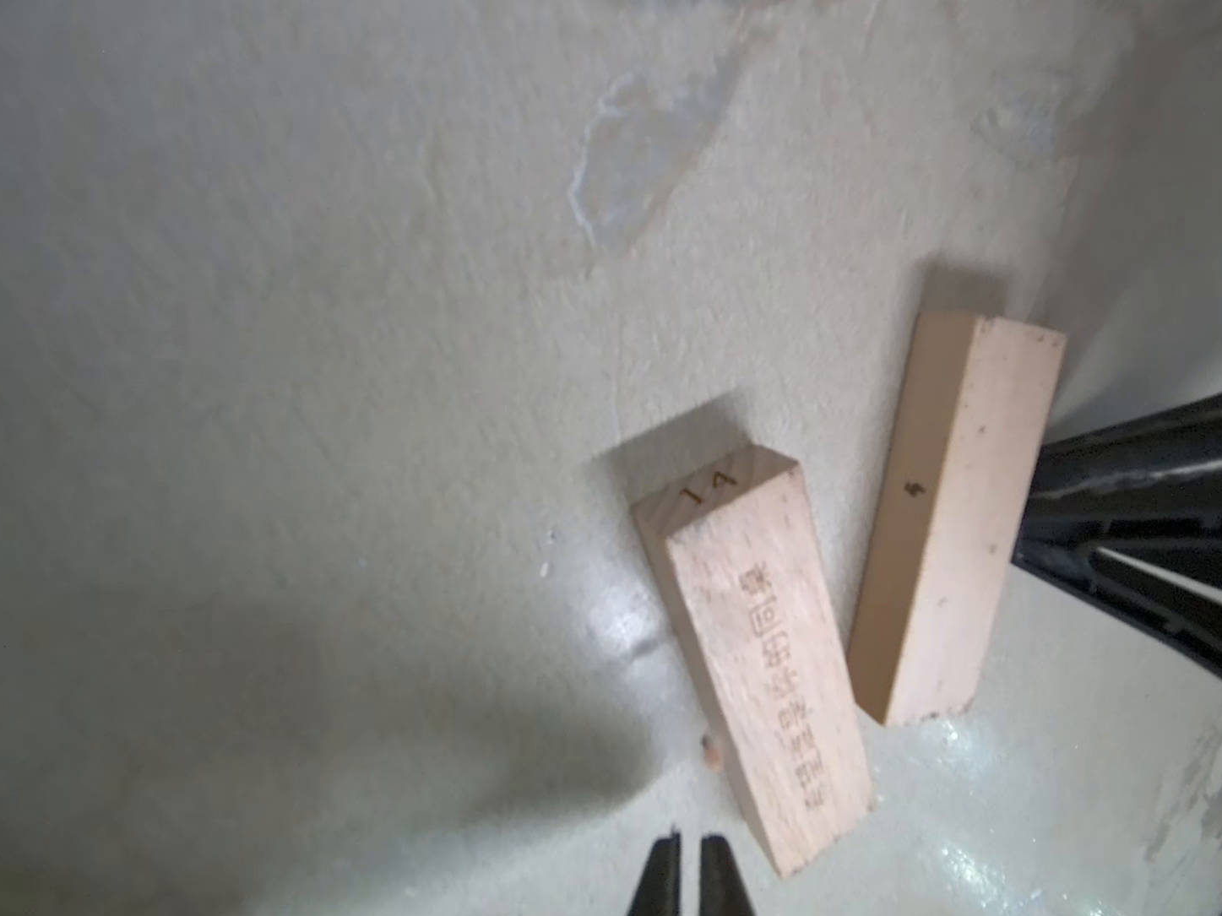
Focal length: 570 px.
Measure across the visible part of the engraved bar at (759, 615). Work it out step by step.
True size ≈ 7.6 cm
Opposite edges: (707, 465), (837, 839)
Size in pixels = √((837 - 707)² + (839 - 465)²) = 396 px
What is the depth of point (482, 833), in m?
0.10
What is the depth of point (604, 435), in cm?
8.8
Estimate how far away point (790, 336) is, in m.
0.10
